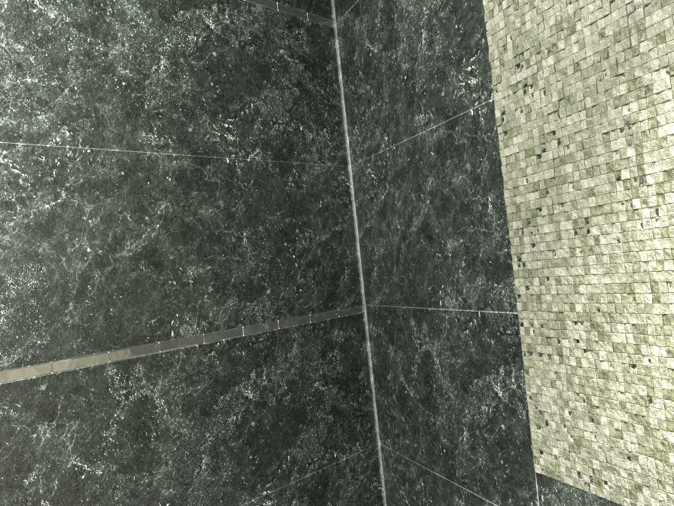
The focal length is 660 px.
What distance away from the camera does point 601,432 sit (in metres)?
1.36

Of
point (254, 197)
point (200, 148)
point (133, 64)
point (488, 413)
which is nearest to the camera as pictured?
point (488, 413)

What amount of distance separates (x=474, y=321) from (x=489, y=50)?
73cm

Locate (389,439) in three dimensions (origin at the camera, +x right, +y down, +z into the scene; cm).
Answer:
(20, 71, 249)

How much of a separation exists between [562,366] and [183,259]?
1.15m

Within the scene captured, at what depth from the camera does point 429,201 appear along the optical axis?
6.62 ft

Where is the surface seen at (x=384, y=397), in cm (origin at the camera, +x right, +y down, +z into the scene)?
(18, 55, 250)

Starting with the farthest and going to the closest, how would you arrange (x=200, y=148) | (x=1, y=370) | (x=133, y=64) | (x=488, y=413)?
(x=200, y=148), (x=133, y=64), (x=488, y=413), (x=1, y=370)

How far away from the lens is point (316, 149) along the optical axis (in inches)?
98.0

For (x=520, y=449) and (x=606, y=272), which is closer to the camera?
(x=606, y=272)

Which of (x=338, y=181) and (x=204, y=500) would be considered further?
(x=338, y=181)

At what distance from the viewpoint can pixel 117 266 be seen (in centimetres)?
189

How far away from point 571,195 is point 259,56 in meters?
1.33

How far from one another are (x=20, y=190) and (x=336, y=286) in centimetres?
112

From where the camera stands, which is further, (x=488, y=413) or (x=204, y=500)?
(x=204, y=500)

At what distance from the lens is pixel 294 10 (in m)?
2.47

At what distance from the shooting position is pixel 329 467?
7.85 ft

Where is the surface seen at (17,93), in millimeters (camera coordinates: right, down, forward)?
(-785, -396, 1748)

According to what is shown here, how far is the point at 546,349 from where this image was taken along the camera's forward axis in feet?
4.98

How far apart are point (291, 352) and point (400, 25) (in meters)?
1.15

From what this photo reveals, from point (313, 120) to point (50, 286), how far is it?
44.2 inches

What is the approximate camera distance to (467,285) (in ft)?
6.06

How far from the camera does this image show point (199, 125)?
2.12 metres
